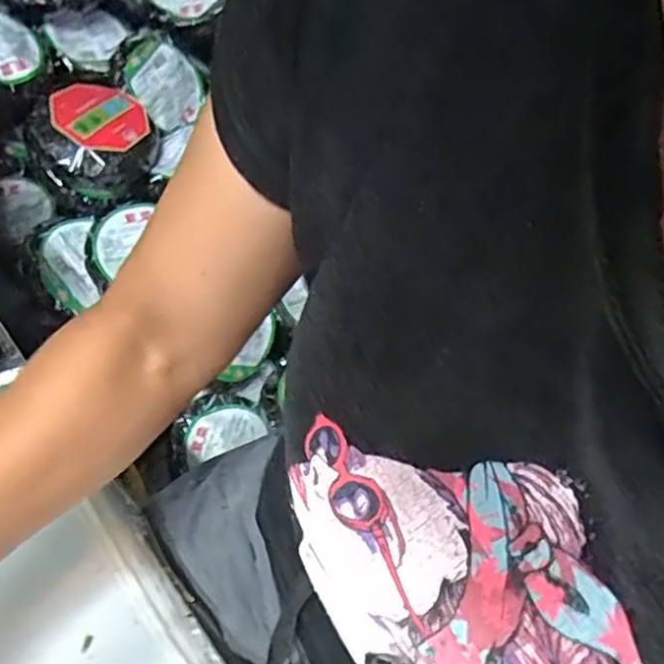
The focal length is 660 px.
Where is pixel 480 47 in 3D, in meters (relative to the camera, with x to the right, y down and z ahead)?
(0.040, -0.079, 0.194)

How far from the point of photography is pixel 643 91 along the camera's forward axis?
167mm

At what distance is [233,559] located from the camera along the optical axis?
461mm

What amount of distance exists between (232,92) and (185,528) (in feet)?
1.171

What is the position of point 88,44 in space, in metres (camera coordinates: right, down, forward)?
(-0.414, -0.483, 1.105)

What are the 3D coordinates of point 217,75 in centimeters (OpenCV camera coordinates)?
(-4.6, -10.1, 26.3)

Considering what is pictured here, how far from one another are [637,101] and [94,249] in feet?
2.916

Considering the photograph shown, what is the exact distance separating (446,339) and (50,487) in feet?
0.768

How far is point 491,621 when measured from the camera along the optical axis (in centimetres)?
24.4

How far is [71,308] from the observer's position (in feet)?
3.166

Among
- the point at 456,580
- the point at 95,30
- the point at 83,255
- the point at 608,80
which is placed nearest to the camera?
the point at 608,80

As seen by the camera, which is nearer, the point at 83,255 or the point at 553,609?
the point at 553,609

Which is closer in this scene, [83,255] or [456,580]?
[456,580]

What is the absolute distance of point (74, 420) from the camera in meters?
0.338

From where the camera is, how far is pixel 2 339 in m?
0.559

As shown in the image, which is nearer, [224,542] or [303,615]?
[303,615]

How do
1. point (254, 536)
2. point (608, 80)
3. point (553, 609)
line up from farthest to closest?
point (254, 536)
point (553, 609)
point (608, 80)

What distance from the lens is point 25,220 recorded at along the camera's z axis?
1.075 metres

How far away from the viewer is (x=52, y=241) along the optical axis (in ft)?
3.161

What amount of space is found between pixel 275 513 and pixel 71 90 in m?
0.823

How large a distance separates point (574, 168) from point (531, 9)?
44mm

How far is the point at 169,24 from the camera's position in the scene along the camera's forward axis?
1176 millimetres

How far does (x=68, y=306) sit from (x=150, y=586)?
0.632 m
